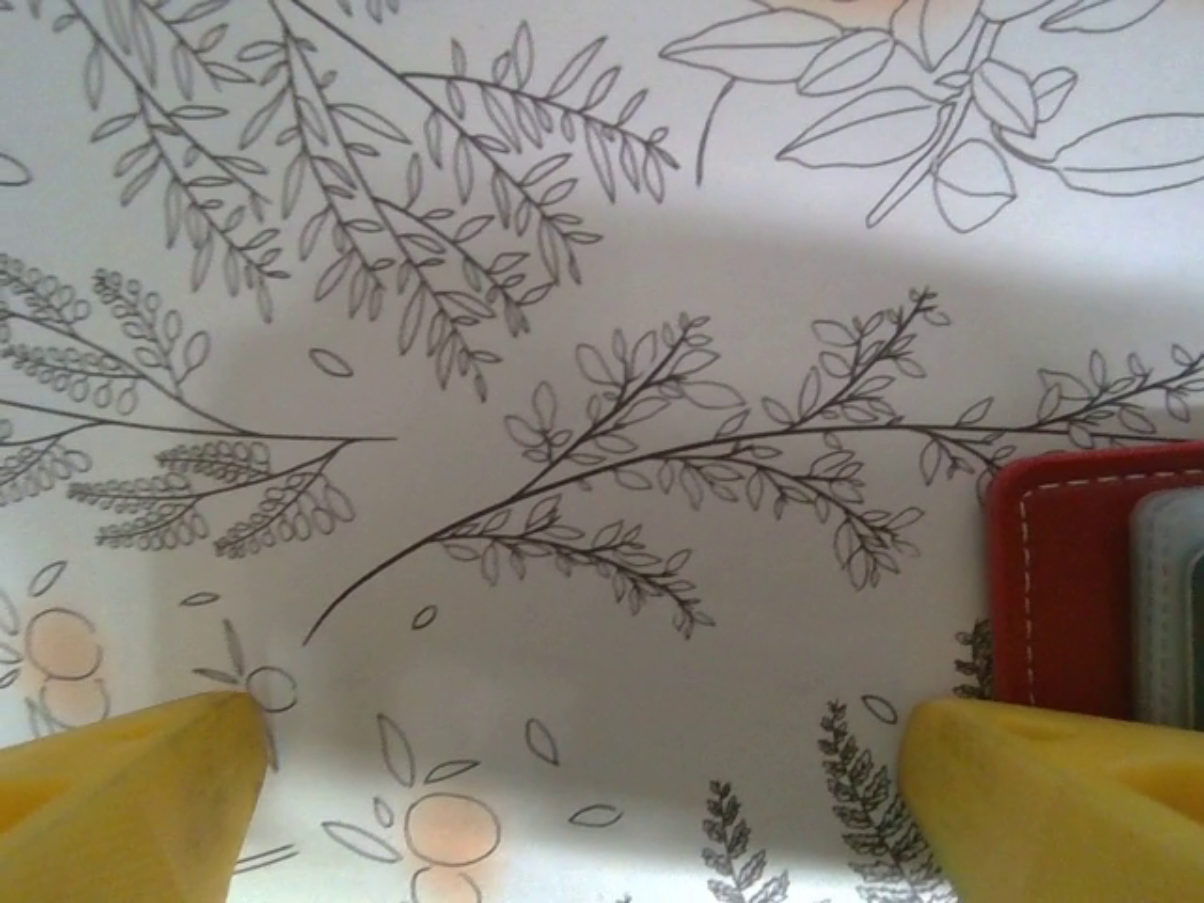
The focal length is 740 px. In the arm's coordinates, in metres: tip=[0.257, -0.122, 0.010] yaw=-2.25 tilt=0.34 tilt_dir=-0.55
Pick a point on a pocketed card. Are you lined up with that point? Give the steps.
Pocketed card: pixel (1169, 518)
Going straight down, the gripper lands at: (622, 720)
Error right in the picture ~ 0.061 m
Error up in the picture ~ 0.028 m
Picture right, in the arm's axes = (cos(yaw), sin(yaw)) = (cos(-2.25), sin(-2.25)) = (-0.628, -0.778)
Picture up, in the arm's axes = (-sin(yaw), cos(yaw)) = (0.778, -0.628)
Move = error right * picture right + error up * picture up = 0.061 * (-0.628, -0.778) + 0.028 * (0.778, -0.628) = (-0.017, -0.065) m
Goal = tip + move = (0.257, -0.122) + (-0.017, -0.065) = (0.240, -0.187) m
Distance to move = sqrt((-0.017)**2 + (-0.065)**2) = 0.067 m
Lined up (within 0.02 m)? 0.067 >= 0.02, so no
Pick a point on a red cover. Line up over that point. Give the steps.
Red cover: pixel (1060, 508)
Going straight down, the gripper lands at: (622, 720)
Error right in the picture ~ 0.051 m
Error up in the picture ~ 0.028 m
Picture right, in the arm's axes = (cos(yaw), sin(yaw)) = (cos(-2.25), sin(-2.25)) = (-0.628, -0.778)
Picture up, in the arm's axes = (-sin(yaw), cos(yaw)) = (0.778, -0.628)
Move = error right * picture right + error up * picture up = 0.051 * (-0.628, -0.778) + 0.028 * (0.778, -0.628) = (-0.010, -0.057) m
Goal = tip + move = (0.257, -0.122) + (-0.010, -0.057) = (0.247, -0.179) m
Distance to move = sqrt((-0.010)**2 + (-0.057)**2) = 0.058 m
Lined up before the move (within 0.02 m)? 0.058 >= 0.02, so no
